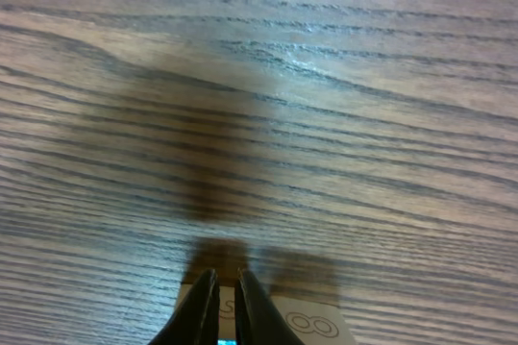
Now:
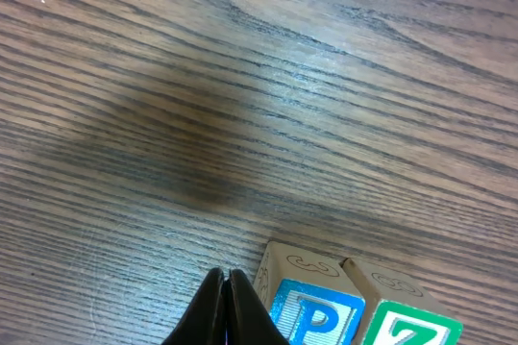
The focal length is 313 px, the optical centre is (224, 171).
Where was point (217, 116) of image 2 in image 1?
[111, 168]
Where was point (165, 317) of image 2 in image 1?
out of view
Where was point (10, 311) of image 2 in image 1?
out of view
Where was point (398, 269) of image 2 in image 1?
[324, 301]
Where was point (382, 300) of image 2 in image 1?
out of view
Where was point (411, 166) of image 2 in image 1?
[321, 197]
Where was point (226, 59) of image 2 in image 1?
[110, 110]
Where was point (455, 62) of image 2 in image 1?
[350, 86]
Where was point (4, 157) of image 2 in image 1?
out of view
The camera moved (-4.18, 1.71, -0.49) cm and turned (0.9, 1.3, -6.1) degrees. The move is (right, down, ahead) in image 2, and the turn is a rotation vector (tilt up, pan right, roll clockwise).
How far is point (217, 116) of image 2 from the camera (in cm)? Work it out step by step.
Match in image 1: (111, 168)
Lens distortion: small
With the camera's turn undone = (111, 168) rotated by (-0.9, -1.3, 6.1) degrees = (104, 160)
Disparity in x = 104 - 217 = -113 px
Pixels from centre = 104 - 224 = -120 px
Depth = (focal length × move right - pixels from centre × move ahead) / disparity = (313 × (-4.18) - (-120) × (-0.49)) / (-113) = (-1308.34 - 58.8) / (-113) = -1367.14 / (-113) = 12.1 cm
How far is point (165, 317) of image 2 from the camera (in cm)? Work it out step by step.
Match in image 1: out of view, so can't triangulate
Depth by eye ≈ 13.5 cm
